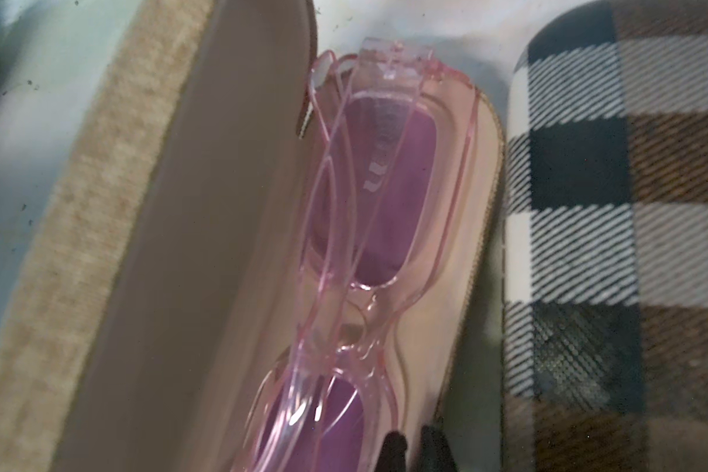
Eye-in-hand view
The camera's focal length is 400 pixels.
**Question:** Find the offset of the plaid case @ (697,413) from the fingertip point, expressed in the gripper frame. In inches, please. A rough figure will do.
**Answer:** Right by 2 inches, then up by 1 inch, then back by 1 inch

